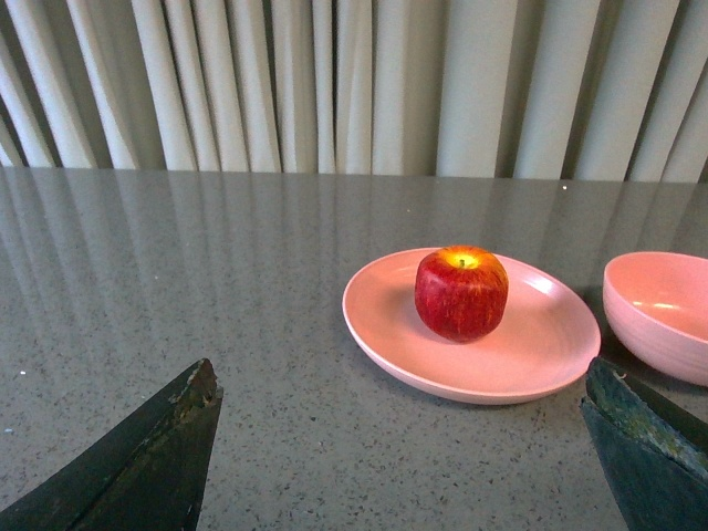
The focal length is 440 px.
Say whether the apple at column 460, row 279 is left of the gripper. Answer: No.
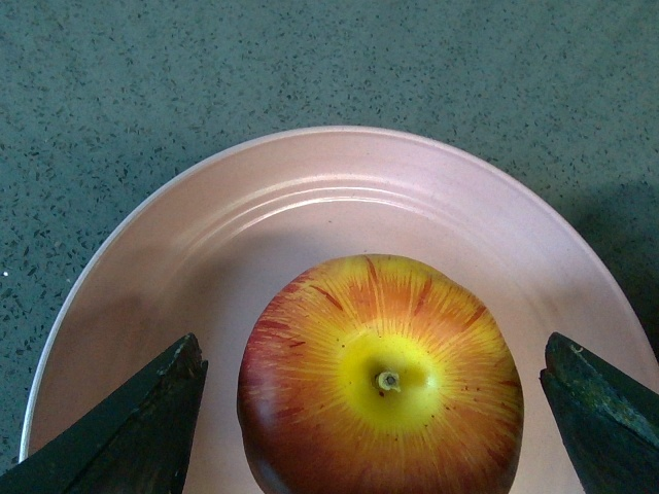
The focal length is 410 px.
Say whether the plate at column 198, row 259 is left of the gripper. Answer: Yes.
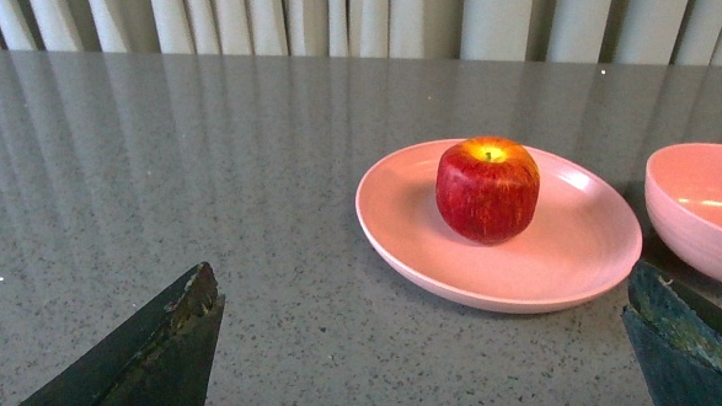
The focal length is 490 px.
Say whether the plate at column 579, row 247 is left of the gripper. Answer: No.
